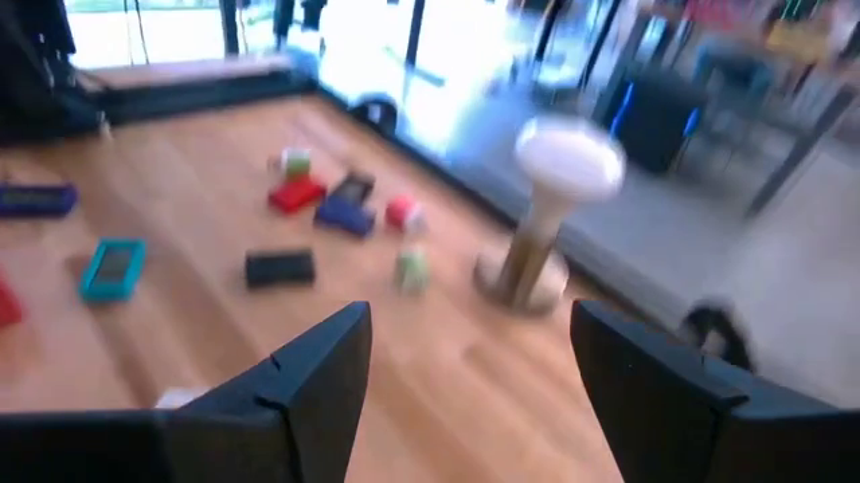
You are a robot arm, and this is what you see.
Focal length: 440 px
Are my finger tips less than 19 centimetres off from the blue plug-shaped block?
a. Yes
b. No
b
